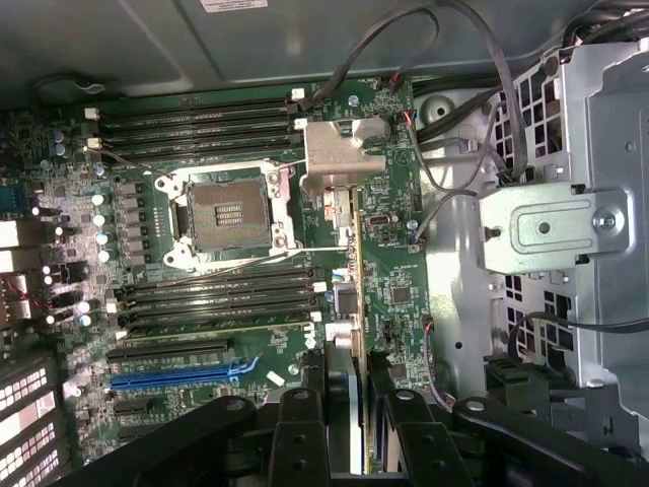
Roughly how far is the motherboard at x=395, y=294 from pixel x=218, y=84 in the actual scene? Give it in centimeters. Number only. 20.0
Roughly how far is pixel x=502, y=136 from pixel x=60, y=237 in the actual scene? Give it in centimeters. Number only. 33.3
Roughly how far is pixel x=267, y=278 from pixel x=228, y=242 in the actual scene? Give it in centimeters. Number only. 3.8
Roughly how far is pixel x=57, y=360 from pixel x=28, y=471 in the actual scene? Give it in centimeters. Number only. 7.3
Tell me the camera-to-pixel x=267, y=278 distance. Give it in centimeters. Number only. 29.5
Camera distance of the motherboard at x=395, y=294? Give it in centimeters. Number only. 30.2
